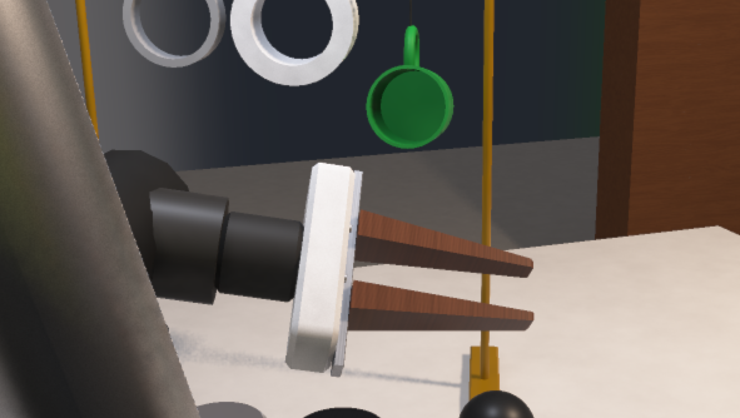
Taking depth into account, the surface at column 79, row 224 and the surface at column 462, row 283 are 0.995 metres apart.
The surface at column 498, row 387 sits 0.954 metres from the camera.
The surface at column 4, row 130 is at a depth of 0.285 metres.
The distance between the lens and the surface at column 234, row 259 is 0.567 metres.
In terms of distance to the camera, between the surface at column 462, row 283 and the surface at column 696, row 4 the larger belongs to the surface at column 696, row 4.
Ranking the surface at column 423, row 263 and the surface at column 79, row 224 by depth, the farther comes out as the surface at column 423, row 263.
